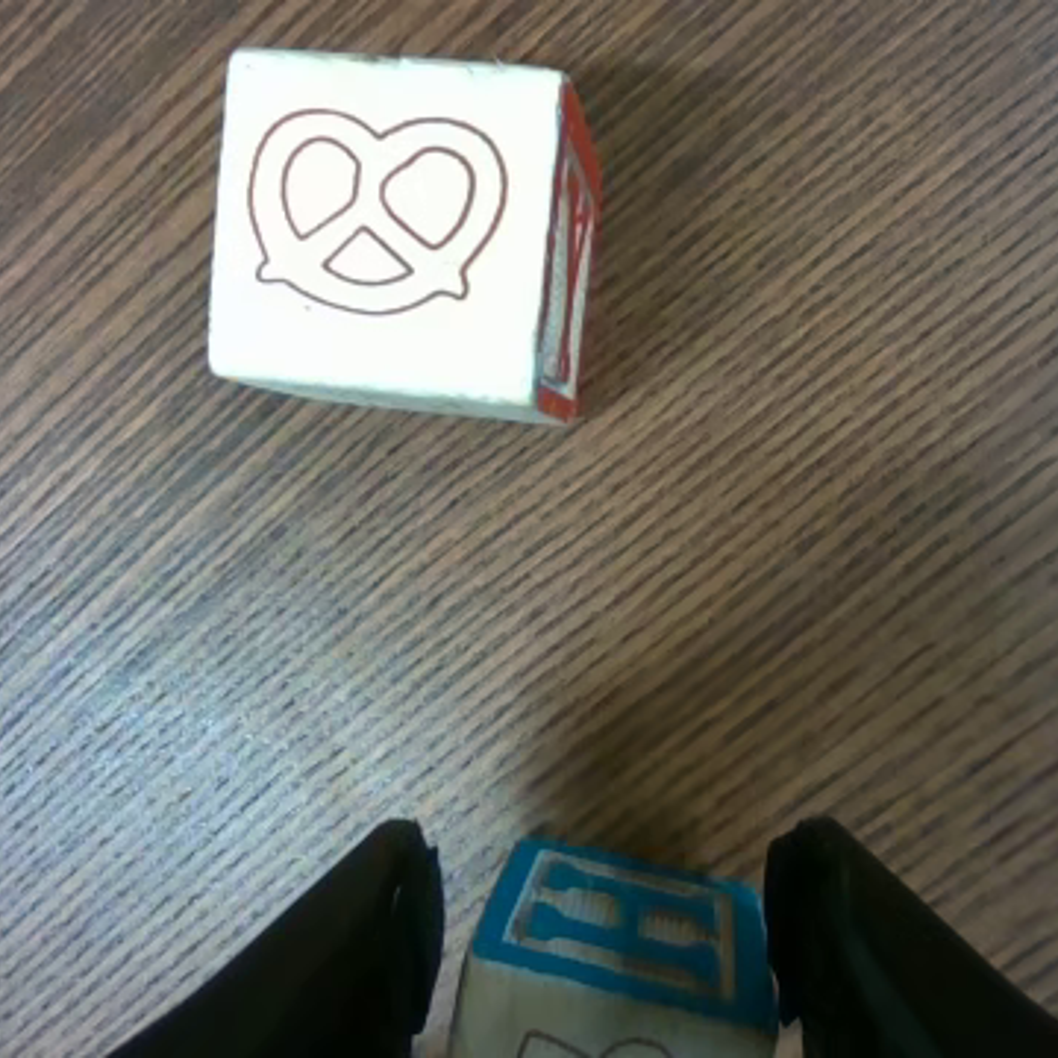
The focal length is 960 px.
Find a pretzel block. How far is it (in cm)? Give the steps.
Position in the image: (409, 180)
Edge pixels: (389, 402), (420, 60)
Size in pixels = √((420 − 389)² + (402 − 60)²) = 343 px
Physical size ≈ 3.0 cm
Depth = focal length × physical size / size in pixels = 960 × 3.0 / 343 = 8.4 cm
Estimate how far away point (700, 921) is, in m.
0.10
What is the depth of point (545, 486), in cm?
11.5
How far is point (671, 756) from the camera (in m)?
0.12
